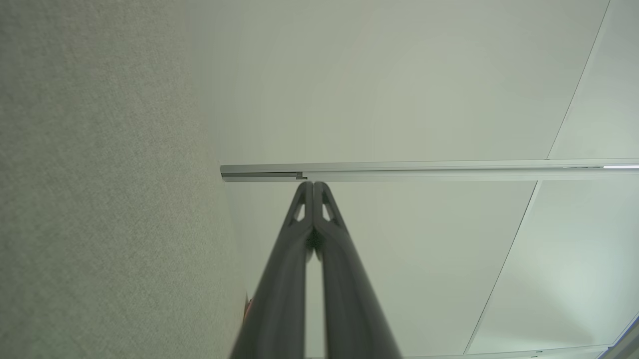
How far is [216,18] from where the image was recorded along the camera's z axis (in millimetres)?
570

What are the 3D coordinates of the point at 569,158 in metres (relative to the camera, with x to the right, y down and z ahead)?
(0.807, -0.038, 0.756)

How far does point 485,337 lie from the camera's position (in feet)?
3.754

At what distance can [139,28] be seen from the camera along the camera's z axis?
22.4cm

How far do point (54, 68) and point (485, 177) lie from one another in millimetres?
941

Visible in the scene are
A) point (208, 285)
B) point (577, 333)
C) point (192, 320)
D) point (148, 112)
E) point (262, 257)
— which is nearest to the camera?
point (148, 112)

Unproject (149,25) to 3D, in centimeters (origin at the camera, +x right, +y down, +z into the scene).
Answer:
(-17.3, -14.7, 23.9)

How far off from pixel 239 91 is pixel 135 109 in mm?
459

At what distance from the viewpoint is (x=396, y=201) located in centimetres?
80.8

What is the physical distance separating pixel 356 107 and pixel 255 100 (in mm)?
274

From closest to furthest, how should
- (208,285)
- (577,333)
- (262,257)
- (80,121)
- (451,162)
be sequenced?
(80,121) < (208,285) < (451,162) < (262,257) < (577,333)

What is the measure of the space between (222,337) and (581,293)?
55.73 inches

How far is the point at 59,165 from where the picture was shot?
147 millimetres

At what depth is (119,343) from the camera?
18.6 cm

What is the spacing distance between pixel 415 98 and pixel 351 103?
0.570ft

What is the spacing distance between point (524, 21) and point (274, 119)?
0.683 metres

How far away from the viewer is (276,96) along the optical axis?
65.2cm

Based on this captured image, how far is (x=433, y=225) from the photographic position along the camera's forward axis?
851 mm

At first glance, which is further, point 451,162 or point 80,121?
point 451,162

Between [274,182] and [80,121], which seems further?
[274,182]

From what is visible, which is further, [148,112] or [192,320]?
[192,320]

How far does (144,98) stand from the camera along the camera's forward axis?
228mm

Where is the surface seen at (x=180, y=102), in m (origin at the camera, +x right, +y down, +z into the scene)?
(-0.169, -0.083, 0.294)
